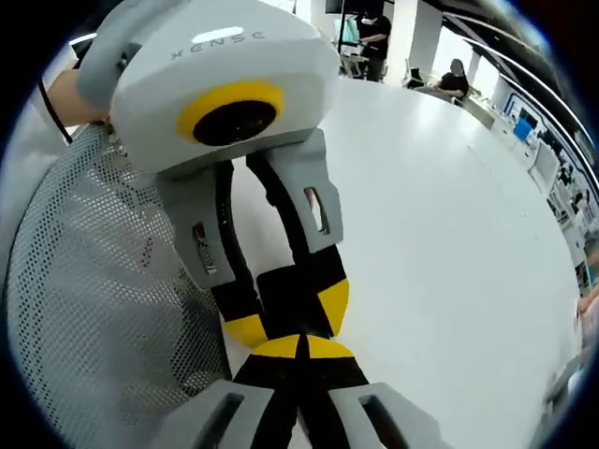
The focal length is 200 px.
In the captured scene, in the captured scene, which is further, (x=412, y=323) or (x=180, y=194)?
(x=412, y=323)

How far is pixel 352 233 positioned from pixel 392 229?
4.5cm

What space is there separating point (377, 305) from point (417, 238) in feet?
0.287

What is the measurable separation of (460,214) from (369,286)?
7.17 inches

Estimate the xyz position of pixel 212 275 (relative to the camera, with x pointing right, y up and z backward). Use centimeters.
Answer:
(-4.7, -1.9, -9.8)

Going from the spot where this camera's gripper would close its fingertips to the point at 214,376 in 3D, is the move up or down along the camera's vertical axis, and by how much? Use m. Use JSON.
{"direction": "down", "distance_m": 0.055}

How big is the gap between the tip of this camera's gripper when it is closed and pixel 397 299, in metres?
0.075

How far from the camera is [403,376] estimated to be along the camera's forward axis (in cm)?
11.5

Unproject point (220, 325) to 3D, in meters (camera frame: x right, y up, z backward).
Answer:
(-0.066, -0.070, -0.145)

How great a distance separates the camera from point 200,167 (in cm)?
7.4

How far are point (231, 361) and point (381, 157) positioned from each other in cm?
29.8

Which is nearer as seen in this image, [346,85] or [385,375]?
[385,375]

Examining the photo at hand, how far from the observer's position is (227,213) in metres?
0.094

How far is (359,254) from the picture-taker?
17.2 cm

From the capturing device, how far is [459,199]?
0.216m

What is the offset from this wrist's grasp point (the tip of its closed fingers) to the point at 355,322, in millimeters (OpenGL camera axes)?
(32, -9, -14)

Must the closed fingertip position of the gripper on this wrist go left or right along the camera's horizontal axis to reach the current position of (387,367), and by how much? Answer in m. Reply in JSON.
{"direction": "right", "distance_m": 0.058}

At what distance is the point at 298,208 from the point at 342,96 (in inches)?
18.12

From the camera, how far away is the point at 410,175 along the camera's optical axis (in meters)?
0.233

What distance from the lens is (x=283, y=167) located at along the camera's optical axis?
85 millimetres

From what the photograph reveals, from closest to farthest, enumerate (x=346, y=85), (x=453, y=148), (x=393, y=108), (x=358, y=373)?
(x=358, y=373) < (x=453, y=148) < (x=393, y=108) < (x=346, y=85)

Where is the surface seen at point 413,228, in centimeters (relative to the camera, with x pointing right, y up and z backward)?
(12.1, 1.3, -18.7)

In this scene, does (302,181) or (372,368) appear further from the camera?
(372,368)

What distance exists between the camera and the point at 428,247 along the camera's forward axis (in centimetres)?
17.6

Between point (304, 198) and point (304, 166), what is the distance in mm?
15

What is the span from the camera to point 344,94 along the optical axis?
397 millimetres

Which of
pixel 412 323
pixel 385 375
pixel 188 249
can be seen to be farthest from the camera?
pixel 412 323
